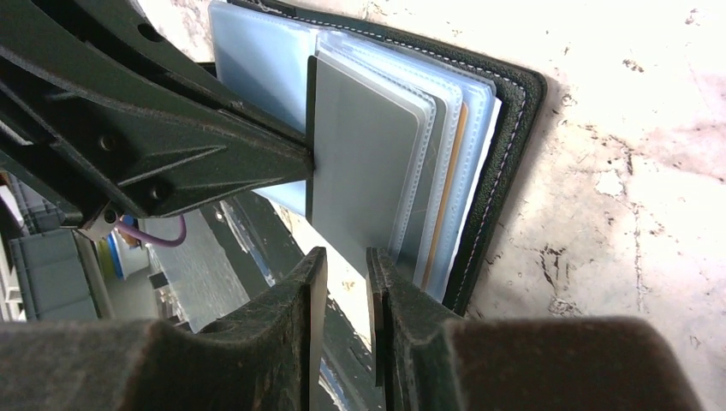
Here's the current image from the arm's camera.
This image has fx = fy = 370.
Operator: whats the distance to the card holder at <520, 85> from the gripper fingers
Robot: Around 0.09 m
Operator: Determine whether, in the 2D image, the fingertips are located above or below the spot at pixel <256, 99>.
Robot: Below
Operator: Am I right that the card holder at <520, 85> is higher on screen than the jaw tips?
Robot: Yes
